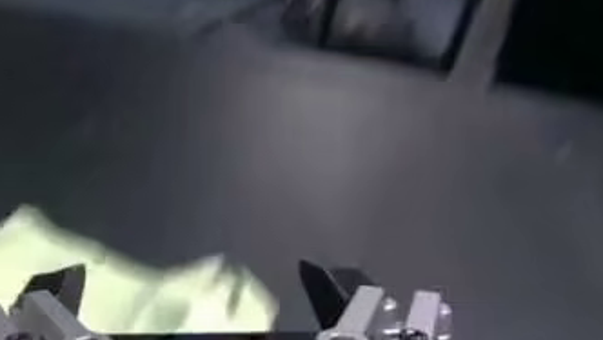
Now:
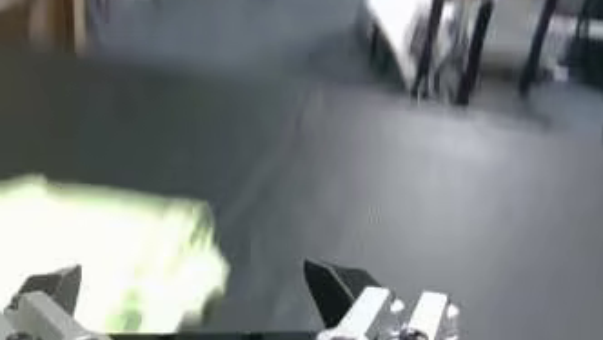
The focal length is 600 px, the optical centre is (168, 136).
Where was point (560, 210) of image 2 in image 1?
[275, 133]
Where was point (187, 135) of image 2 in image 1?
out of view
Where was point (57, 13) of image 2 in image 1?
out of view
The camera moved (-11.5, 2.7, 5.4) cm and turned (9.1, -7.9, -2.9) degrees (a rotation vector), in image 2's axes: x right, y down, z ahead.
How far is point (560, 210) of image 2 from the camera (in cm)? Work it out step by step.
In image 1: (275, 133)
Lens distortion: small
Corrected for the turn = (275, 133) rotated by (-9.1, 7.9, 2.9) degrees = (363, 239)
Disparity in x = 363 − 560 = -197 px
Pixels from centre = 363 − 168 = 195 px
Depth = (focal length × move right − pixels from centre × move ahead) / disparity = (600 × (-11.5) − 195 × 5.4) / (-197) = (-6900 − 1053) / (-197) = -7953 / (-197) = 40.4 cm
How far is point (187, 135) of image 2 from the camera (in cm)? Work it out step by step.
In image 1: out of view, so can't triangulate
Estimated depth ≈ 47.4 cm
